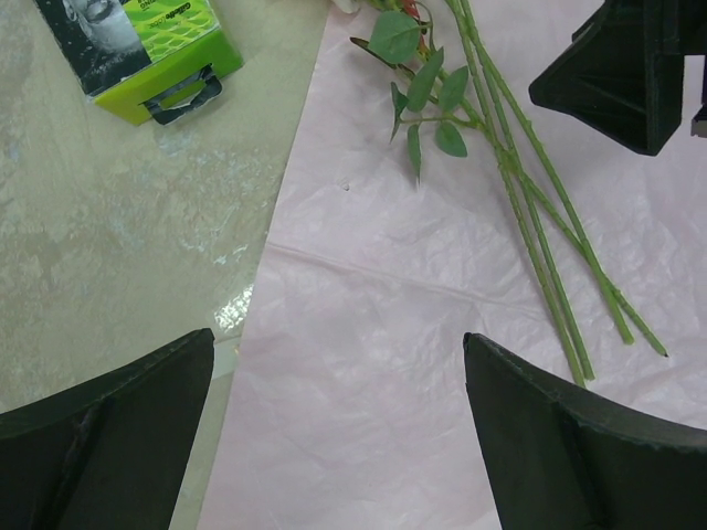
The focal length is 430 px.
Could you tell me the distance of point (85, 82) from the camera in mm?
271

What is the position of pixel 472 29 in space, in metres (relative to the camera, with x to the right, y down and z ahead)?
(0.082, -0.177, 0.315)

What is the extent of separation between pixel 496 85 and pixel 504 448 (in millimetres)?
286

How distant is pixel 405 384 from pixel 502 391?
22.5 centimetres

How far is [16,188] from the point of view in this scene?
1.074 feet

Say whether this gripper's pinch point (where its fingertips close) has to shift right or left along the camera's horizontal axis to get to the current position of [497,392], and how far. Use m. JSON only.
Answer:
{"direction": "right", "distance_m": 0.044}

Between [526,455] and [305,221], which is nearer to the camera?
[526,455]

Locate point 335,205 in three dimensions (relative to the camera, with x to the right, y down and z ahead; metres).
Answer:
(-0.019, -0.047, 0.322)

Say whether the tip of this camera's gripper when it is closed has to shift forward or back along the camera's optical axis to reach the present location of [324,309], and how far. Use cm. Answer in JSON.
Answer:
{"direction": "forward", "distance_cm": 17.7}

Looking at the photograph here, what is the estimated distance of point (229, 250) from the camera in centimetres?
32.7

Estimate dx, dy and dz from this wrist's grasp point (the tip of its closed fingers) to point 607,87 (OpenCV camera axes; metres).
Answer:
(0.122, -0.108, 0.048)

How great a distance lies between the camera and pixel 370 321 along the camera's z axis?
325 mm

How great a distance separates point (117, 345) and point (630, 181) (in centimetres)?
41.1

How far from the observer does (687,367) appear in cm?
32.7

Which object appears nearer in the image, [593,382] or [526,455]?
[526,455]

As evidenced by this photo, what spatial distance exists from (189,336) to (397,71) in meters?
0.262

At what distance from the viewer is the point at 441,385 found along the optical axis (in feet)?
1.074

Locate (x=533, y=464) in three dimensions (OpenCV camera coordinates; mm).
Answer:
(37, 42, 91)

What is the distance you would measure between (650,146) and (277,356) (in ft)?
0.871

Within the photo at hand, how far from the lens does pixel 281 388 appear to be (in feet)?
1.078

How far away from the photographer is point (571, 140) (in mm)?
320

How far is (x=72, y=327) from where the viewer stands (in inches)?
13.02

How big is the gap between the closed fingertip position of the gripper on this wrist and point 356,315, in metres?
0.177

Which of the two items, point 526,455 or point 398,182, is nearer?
point 526,455

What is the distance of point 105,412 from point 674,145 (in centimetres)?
39.0
